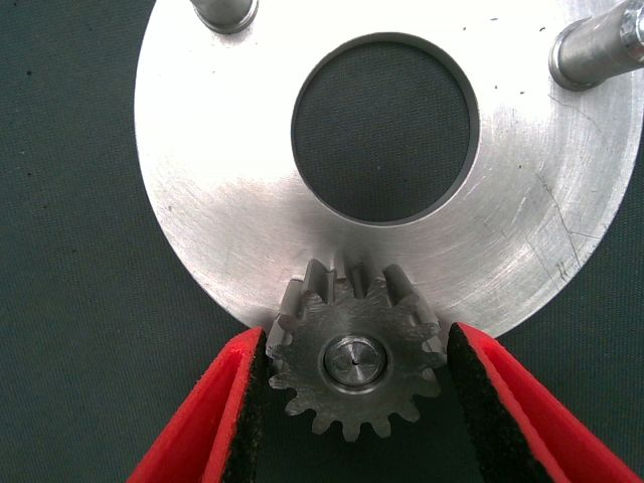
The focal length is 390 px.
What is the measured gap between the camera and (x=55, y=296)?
0.401ft

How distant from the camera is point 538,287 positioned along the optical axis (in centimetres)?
11.4

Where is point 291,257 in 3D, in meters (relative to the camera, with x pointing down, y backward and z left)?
(0.003, -0.113, 0.010)

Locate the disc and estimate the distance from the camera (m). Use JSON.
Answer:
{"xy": [221, 231], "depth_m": 0.112}

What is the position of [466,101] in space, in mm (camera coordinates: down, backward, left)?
(-41, -107, -39)

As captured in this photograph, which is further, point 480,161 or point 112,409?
point 112,409

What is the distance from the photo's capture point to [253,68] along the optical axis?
0.10 m

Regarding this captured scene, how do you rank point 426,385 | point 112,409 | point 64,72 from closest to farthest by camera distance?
point 426,385 → point 64,72 → point 112,409

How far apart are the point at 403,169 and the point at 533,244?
0.04 m

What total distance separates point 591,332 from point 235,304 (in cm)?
11.1

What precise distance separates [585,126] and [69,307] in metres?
0.16

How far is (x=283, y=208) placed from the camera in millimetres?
111

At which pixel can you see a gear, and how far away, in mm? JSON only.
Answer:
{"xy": [354, 363], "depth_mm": 87}

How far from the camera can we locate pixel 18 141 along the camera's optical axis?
0.371 feet

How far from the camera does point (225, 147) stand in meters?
0.11

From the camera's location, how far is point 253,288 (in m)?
0.12

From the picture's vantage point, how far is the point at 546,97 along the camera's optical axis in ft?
0.34

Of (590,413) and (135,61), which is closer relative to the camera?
(135,61)
